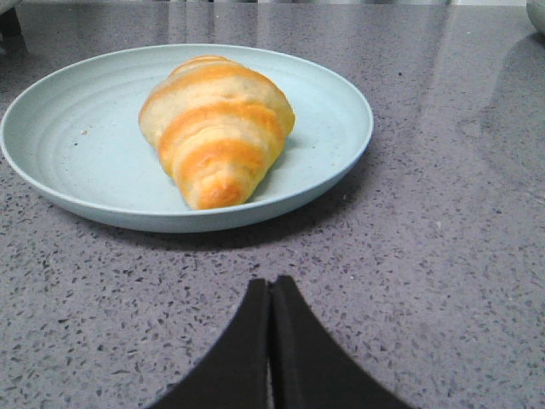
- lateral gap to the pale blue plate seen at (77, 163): left 4.3 in
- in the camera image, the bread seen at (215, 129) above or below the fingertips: above
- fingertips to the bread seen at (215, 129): 5.0 in
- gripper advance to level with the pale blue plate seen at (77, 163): 5.0 in
